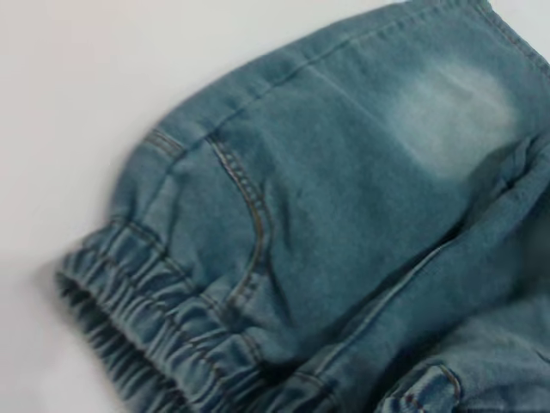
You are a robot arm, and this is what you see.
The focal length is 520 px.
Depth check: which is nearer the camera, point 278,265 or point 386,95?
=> point 278,265
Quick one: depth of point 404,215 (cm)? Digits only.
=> 35.4
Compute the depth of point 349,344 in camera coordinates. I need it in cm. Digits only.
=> 27.6
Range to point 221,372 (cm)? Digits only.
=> 24.5
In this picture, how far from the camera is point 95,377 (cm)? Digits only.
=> 23.9
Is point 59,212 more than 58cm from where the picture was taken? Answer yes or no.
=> no
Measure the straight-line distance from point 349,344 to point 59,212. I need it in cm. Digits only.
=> 16.4
